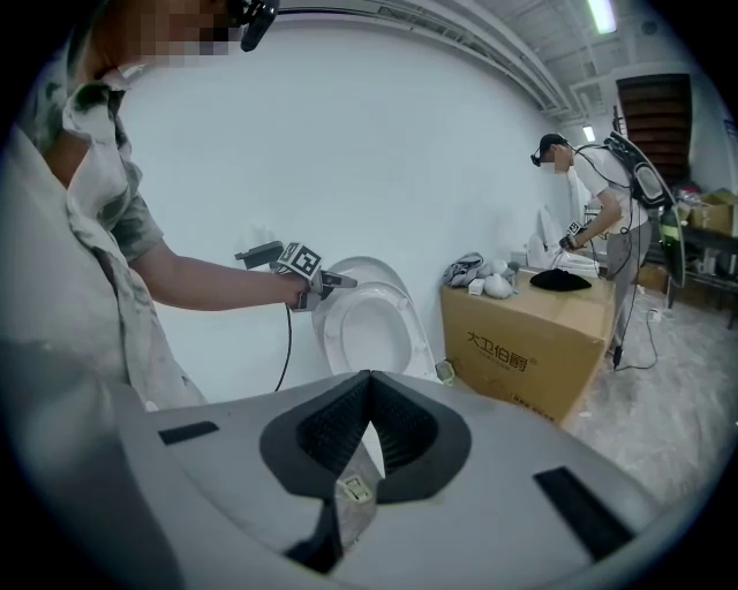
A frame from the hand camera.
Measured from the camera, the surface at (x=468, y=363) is 92.5 cm away.
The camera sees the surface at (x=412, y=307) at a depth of 63.7 cm.
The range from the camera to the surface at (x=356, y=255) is 80.5 cm.
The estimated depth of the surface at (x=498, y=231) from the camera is 115.0 cm.
